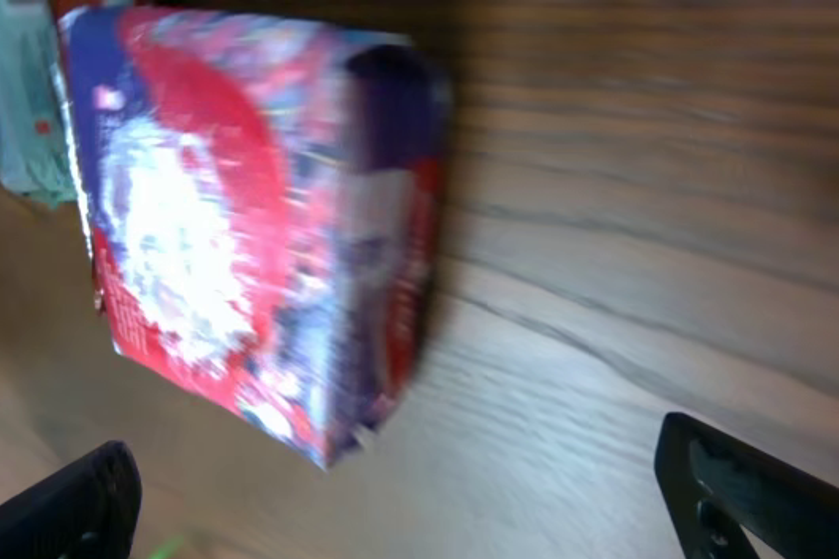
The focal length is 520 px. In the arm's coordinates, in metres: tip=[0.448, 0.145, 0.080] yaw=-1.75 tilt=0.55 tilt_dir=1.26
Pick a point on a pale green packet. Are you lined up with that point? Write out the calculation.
Pale green packet: at (0, 30)
Spot straight below the gripper: (527, 308)
Error right in the image: about -0.205 m
Error up in the image: about 0.088 m
Image right, in the arm's axes = (cos(yaw), sin(yaw)) = (cos(-1.75), sin(-1.75)) = (-0.178, -0.984)
Image up, in the arm's axes = (-sin(yaw), cos(yaw)) = (0.984, -0.178)
Move = error right * image right + error up * image up = -0.205 * (-0.178, -0.984) + 0.088 * (0.984, -0.178) = (0.123, 0.186) m
Target = tip + move = (0.448, 0.145) + (0.123, 0.186) = (0.571, 0.331) m
Length of the move = sqrt(0.123^2 + 0.186^2) = 0.223 m
Lined up (within 0.02 m)? 0.223 >= 0.02, so no
